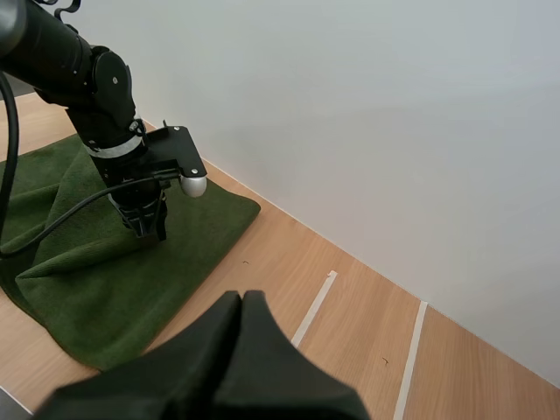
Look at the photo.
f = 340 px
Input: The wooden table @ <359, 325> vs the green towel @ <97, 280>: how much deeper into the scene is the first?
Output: Approximately 9.1 centimeters
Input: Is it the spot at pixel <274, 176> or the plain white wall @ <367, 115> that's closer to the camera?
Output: The plain white wall @ <367, 115>
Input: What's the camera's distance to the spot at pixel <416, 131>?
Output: Approximately 45.6 centimeters
